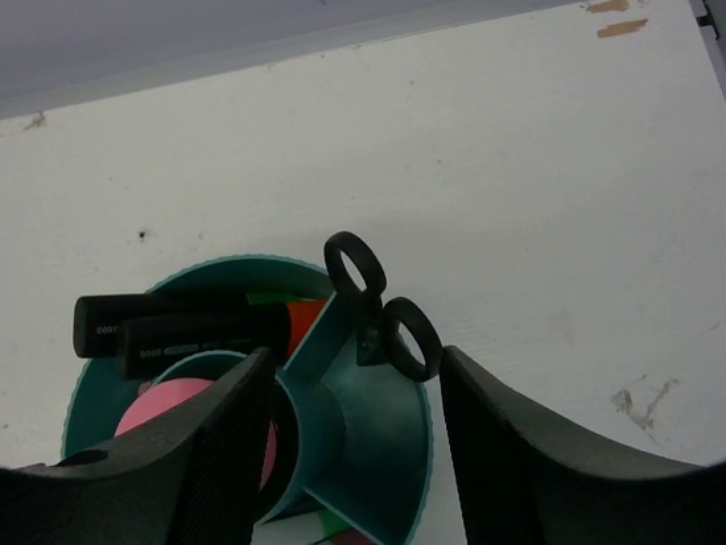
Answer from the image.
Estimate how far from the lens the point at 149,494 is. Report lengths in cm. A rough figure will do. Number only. 6
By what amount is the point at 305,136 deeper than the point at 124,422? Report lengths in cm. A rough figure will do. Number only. 19
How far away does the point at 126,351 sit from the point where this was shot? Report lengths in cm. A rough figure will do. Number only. 19
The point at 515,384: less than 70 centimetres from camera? yes
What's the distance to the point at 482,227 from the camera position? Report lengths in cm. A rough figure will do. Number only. 31
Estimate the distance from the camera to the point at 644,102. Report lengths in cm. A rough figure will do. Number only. 32
